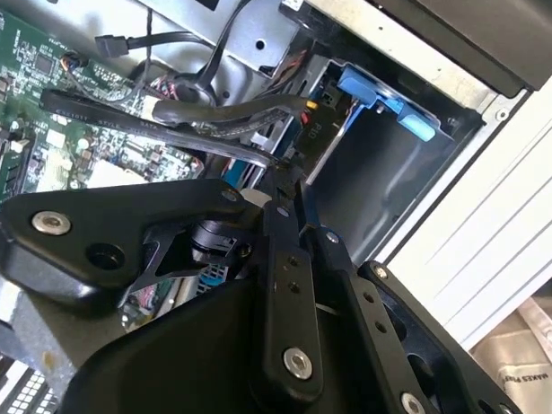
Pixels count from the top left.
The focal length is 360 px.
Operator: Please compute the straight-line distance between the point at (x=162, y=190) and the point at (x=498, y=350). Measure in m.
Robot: 0.646
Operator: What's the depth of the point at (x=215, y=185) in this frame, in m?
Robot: 0.112
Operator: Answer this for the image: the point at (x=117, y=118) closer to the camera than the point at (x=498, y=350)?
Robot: Yes.
